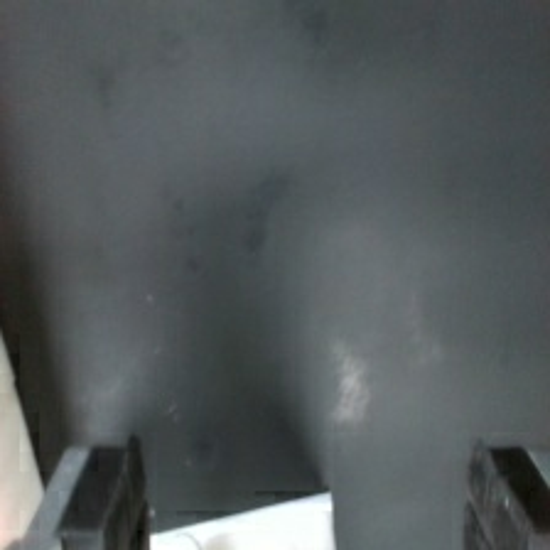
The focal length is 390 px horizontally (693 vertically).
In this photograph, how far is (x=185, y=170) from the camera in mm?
129

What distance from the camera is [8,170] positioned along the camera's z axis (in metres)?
0.126

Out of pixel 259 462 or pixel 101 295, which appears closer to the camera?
pixel 101 295

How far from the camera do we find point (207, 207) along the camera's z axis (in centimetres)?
13.2

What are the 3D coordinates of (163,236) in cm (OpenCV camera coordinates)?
(-4.0, -0.7, 13.4)

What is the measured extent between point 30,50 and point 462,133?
0.138m

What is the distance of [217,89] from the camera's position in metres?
0.123

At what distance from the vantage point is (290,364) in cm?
14.8

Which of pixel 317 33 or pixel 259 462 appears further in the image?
pixel 259 462

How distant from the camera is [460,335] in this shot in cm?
14.9

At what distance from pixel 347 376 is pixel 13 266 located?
12.2cm

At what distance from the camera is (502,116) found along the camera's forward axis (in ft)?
0.428

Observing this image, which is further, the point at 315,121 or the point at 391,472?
the point at 391,472

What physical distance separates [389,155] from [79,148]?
102 mm

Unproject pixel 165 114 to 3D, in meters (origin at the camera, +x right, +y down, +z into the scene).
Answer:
(-0.036, -0.028, 0.124)

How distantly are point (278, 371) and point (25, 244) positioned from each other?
92 mm

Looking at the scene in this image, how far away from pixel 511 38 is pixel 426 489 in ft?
0.342

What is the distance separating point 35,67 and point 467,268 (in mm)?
150

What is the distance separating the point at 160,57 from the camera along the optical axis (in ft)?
0.395

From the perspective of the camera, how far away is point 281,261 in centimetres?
13.8

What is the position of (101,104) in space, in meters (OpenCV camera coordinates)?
(-0.056, -0.029, 0.123)
